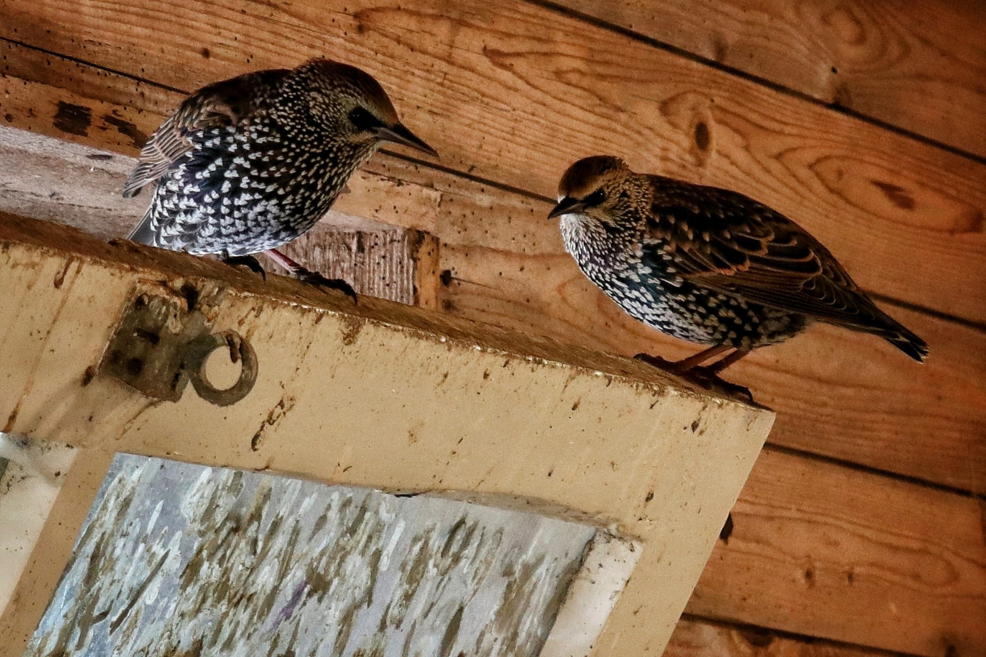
Need depth of the starling at (709,265) from the camera. No need to be exact. Spell it out.
=> Seventy-six centimetres
Determine the physical width of the starling at (709,265). No need to be exact. Spell it out.
=> Nine centimetres
Tell me how long the starling at (709,265) is, end to end. No need to be exact. Spell it out.
=> Nineteen centimetres
